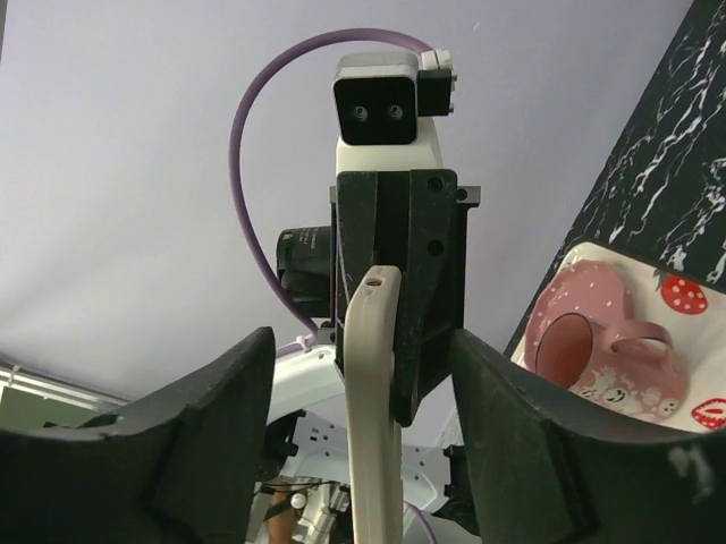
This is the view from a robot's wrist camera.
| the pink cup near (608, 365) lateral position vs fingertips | right: 23.1 cm |
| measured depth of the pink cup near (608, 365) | 41.8 cm |
